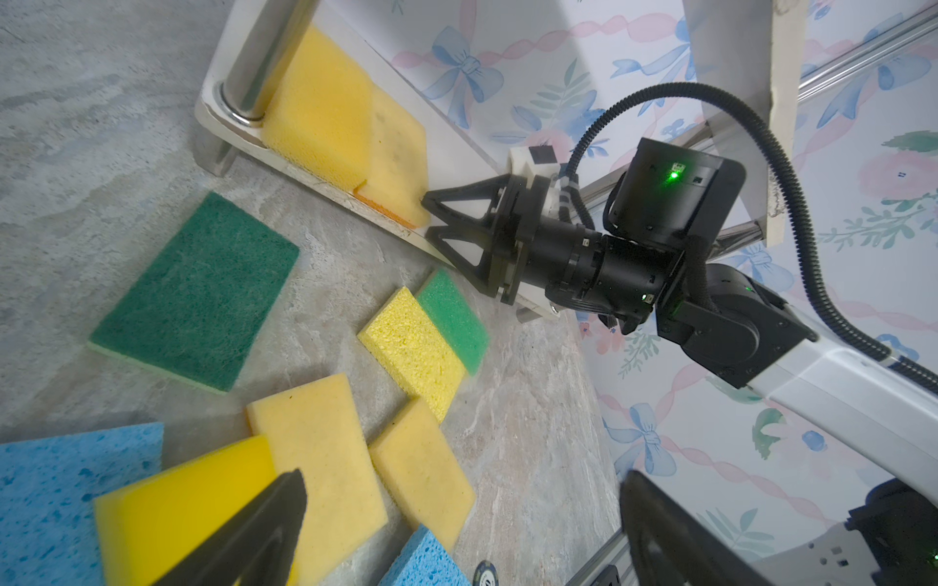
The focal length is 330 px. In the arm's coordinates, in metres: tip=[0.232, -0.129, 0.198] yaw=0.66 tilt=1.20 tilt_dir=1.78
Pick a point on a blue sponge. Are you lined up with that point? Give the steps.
Blue sponge: at (95, 467)
Going straight down, the gripper lands at: (225, 503)
Offset right in the picture ≈ -0.065 m
Offset up in the picture ≈ 0.014 m
Picture right, in the arm's axes = (cos(yaw), sin(yaw)) = (cos(0.66), sin(0.66)) = (0.790, 0.613)
Picture up, in the arm's axes = (-sin(yaw), cos(yaw)) = (-0.613, 0.790)
Move = offset right · picture right + offset up · picture up = -0.065 · (0.790, 0.613) + 0.014 · (-0.613, 0.790) = (-0.060, -0.029) m
New position = tip + move = (0.232, -0.129) + (-0.060, -0.029) = (0.172, -0.158) m
Distance to move = √((-0.060)² + (-0.029)²) = 0.067 m
Lined up (within 0.02 m)? 0.067 ≥ 0.02, so no
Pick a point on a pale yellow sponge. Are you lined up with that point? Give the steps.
Pale yellow sponge: at (308, 418)
Going straight down, the gripper lands at: (225, 503)
Offset right in the picture ≈ 0.031 m
Offset up in the picture ≈ 0.049 m
Picture right, in the arm's axes = (cos(yaw), sin(yaw)) = (cos(0.66), sin(0.66)) = (0.790, 0.613)
Picture up, in the arm's axes = (-sin(yaw), cos(yaw)) = (-0.613, 0.790)
Move = offset right · picture right + offset up · picture up = 0.031 · (0.790, 0.613) + 0.049 · (-0.613, 0.790) = (-0.006, 0.058) m
New position = tip + move = (0.232, -0.129) + (-0.006, 0.058) = (0.226, -0.071) m
Distance to move = √((-0.006)² + 0.058²) = 0.058 m
Lined up (within 0.02 m)? 0.058 ≥ 0.02, so no
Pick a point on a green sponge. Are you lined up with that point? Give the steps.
Green sponge: at (183, 324)
Going straight down, the gripper lands at: (225, 503)
Offset right in the picture ≈ -0.057 m
Offset up in the picture ≈ 0.088 m
Picture right, in the arm's axes = (cos(yaw), sin(yaw)) = (cos(0.66), sin(0.66)) = (0.790, 0.613)
Picture up, in the arm's axes = (-sin(yaw), cos(yaw)) = (-0.613, 0.790)
Move = offset right · picture right + offset up · picture up = -0.057 · (0.790, 0.613) + 0.088 · (-0.613, 0.790) = (-0.099, 0.035) m
New position = tip + move = (0.232, -0.129) + (-0.099, 0.035) = (0.133, -0.094) m
Distance to move = √((-0.099)² + 0.035²) = 0.105 m
Lined up (within 0.02 m)? 0.105 ≥ 0.02, so no
